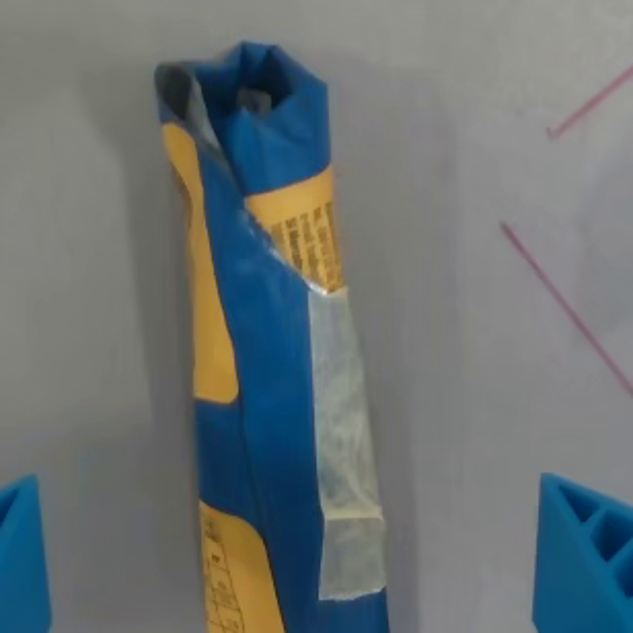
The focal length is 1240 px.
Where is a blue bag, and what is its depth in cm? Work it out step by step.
Location: (286, 459)
Endpoints: (197, 448), (369, 432)
Apparent span = √((369 - 197)² + (448 - 432)²) = 173 px
Real span ≈ 3.2 cm
Depth = focal length · real span / apparent span = 1240 · 3.2 / 173 = 22.9 cm
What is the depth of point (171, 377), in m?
0.245
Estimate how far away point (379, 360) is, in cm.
24.4
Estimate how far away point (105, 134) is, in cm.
22.6
